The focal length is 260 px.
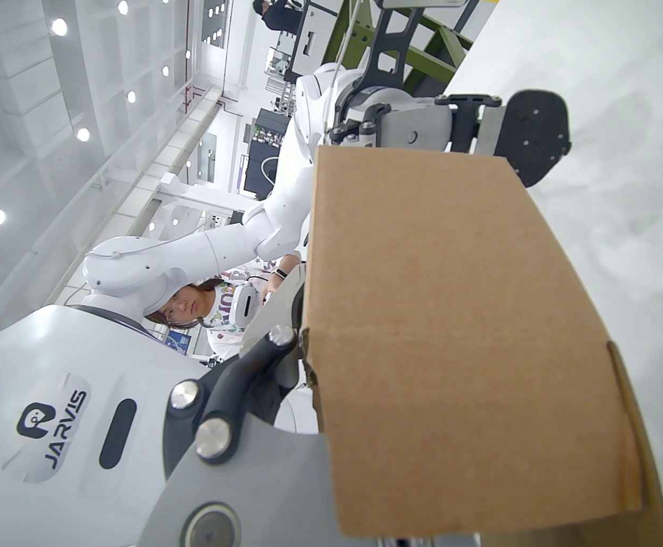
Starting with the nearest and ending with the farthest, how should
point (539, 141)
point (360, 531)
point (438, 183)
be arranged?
point (360, 531), point (438, 183), point (539, 141)

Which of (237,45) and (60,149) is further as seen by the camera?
(237,45)

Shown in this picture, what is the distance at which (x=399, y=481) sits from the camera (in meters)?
0.049

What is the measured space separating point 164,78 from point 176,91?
484 mm

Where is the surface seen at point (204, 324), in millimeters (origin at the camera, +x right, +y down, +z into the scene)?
(-483, 189, 931)

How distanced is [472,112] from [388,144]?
5.9 cm

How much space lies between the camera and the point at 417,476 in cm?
5.0

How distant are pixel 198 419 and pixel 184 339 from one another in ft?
15.962

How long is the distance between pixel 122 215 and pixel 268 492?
6.482 metres

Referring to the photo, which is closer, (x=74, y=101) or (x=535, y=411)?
(x=535, y=411)

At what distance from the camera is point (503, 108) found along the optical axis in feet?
0.495

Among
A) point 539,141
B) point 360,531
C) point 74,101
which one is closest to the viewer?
point 360,531

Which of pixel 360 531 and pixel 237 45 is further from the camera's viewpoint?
pixel 237 45

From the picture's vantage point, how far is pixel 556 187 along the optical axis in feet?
0.835

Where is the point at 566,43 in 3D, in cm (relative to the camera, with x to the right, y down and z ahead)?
(26.5, -25.5, 24.5)

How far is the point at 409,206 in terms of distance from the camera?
86 millimetres

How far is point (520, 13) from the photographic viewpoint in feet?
0.986

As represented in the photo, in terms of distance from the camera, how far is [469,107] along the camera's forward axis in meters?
0.164

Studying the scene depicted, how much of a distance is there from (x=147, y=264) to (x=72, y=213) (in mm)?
5529

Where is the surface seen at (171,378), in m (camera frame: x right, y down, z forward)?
(-0.216, 0.141, 0.329)

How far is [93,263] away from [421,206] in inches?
19.37

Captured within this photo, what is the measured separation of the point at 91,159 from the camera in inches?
159.58

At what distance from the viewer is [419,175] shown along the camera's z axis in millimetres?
96
